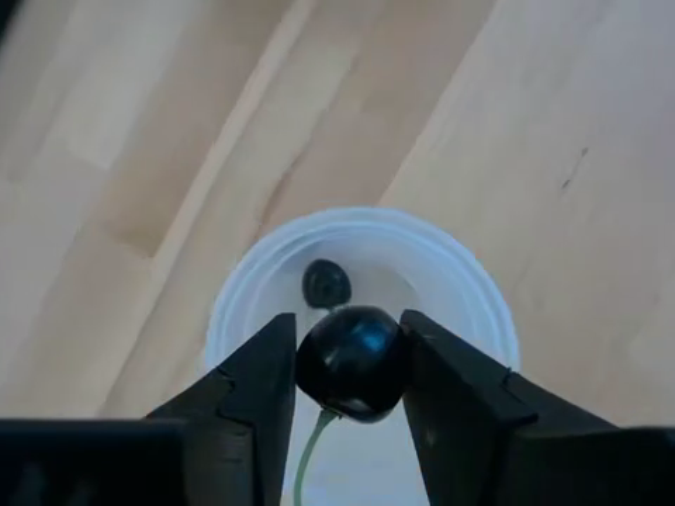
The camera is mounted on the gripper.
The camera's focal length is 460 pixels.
Find the distance between the dark round berry @ x=349, y=368 and the camera. (in mm) -> 87 millimeters
Guess how far the spot at pixel x=463, y=380 is from the lens. (in mm) -> 71 millimeters
Find the depth of the spot at pixel x=170, y=239. (in mm) -> 242 millimeters
Give the depth of the spot at pixel x=263, y=385 relative to the camera. (in mm) -> 69 millimeters
Give me the depth of the spot at pixel x=484, y=402. (in mm) -> 65 millimeters
How far does the spot at pixel x=9, y=94 lie from the point of view of this shot (mm)? -> 252 millimeters
